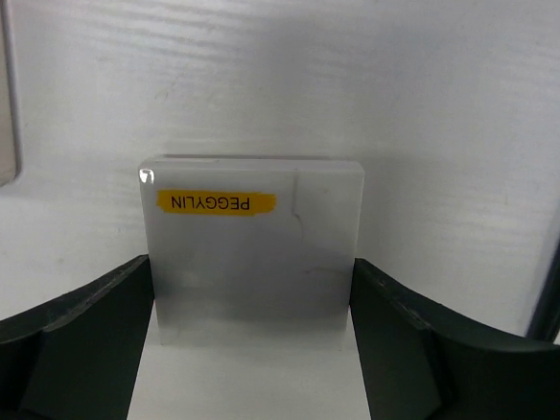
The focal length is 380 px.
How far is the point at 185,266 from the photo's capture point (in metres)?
0.13

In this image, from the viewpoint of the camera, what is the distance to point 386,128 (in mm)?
143

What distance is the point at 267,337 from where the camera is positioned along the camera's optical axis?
0.15 metres

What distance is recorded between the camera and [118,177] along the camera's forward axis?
5.73 inches

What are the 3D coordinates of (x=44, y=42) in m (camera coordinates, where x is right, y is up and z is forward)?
(-0.082, 0.058, 0.129)

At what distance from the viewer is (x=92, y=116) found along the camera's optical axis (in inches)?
5.41

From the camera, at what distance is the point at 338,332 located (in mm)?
146

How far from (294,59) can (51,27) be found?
0.278ft

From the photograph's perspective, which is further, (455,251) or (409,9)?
(455,251)

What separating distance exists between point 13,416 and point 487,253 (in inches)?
6.69

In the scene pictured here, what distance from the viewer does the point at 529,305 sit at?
0.17 meters

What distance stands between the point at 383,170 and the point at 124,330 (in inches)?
4.29

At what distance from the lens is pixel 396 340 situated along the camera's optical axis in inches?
3.70

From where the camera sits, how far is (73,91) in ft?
0.44

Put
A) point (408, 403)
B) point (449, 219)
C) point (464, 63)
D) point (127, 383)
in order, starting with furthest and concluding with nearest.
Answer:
point (449, 219), point (464, 63), point (127, 383), point (408, 403)

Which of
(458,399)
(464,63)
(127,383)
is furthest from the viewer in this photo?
(464,63)

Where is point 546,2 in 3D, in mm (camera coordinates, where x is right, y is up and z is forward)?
(90, 70, 131)

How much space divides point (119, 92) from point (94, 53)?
0.59 inches

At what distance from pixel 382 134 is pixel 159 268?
9.7cm

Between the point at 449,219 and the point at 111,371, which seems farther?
the point at 449,219

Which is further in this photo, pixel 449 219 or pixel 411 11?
pixel 449 219

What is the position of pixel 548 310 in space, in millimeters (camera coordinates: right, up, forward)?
(120, -45, 169)

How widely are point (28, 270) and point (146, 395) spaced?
84 mm
